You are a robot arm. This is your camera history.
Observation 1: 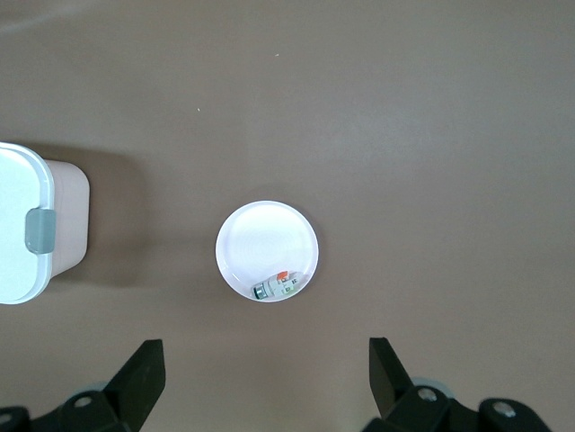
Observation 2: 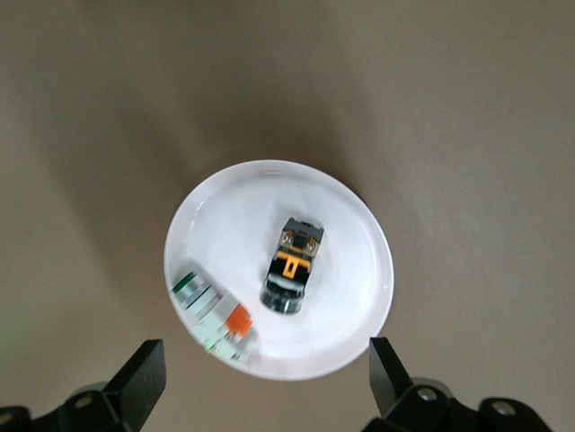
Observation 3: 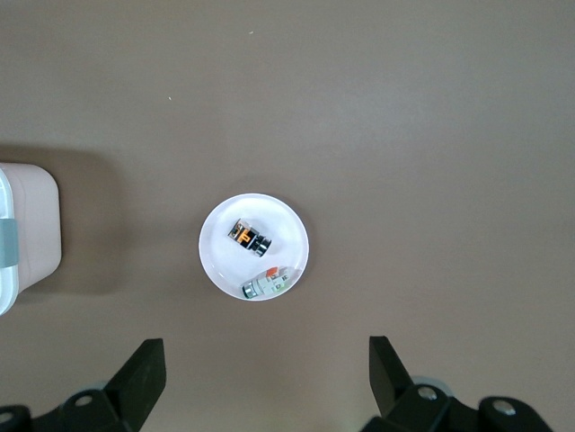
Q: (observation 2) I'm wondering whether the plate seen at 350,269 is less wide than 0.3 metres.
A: yes
